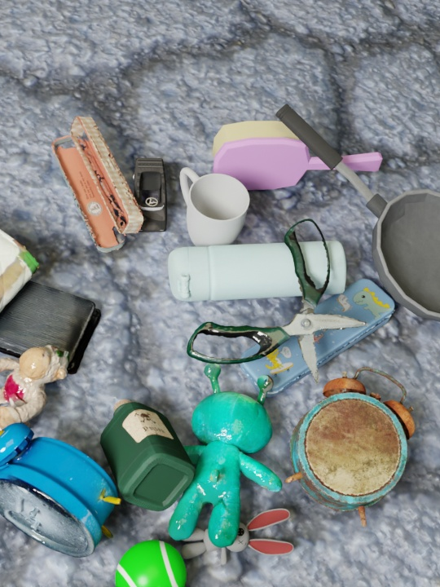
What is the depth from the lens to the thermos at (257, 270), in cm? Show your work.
Edges: (167, 274), (346, 266)
Real size across the view ≈ 21.2 cm
Size in pixels = √((346 − 167)² + (274 − 266)²) = 179 px
Focal length ≈ 750 px
Distance = focal length × real size / size in pixels = 750 × 21.2 / 179 = 88.8 cm
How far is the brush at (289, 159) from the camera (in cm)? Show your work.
Edges: (212, 155), (381, 156)
Real size across the view ≈ 22.4 cm
Size in pixels = √((381 − 212)² + (156 − 155)²) = 169 px
Distance = focal length × real size / size in pixels = 750 × 22.4 / 169 = 99.4 cm
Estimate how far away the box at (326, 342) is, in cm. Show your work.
Edges: (252, 379), (385, 291)
Real size across the view ≈ 18.9 cm
Size in pixels = √((385 − 252)² + (379 − 291)²) = 159 px
Distance = focal length × real size / size in pixels = 750 × 18.9 / 159 = 89.2 cm
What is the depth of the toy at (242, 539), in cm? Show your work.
Edges: (184, 559), (285, 541)
Real size across the view ≈ 10.3 cm
Size in pixels = √((285 − 184)² + (559 − 541)²) = 103 px
Distance = focal length × real size / size in pixels = 750 × 10.3 / 103 = 75.0 cm
